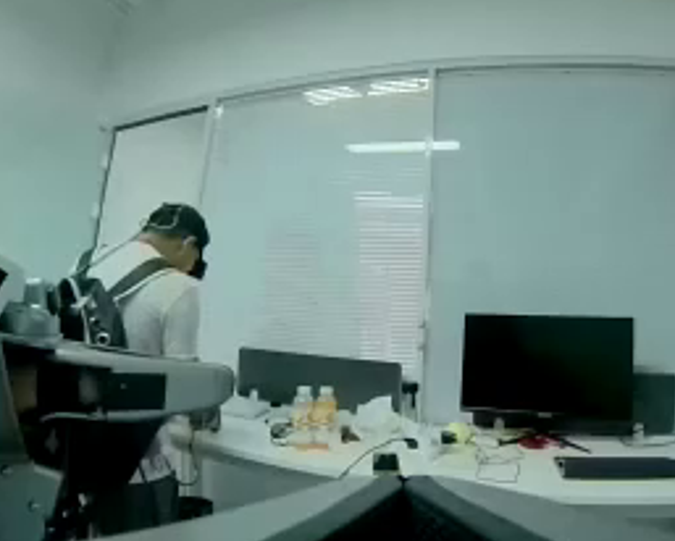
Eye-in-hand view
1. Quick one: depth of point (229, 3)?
7.2 feet
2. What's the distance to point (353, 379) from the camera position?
5.3 feet
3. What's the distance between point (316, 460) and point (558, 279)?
3.2 feet
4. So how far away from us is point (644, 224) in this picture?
3.5 feet
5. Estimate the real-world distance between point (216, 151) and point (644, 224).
6.8 feet
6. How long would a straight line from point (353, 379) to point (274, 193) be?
3.1 feet
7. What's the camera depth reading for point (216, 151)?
7.1 feet
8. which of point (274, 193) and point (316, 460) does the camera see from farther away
point (274, 193)
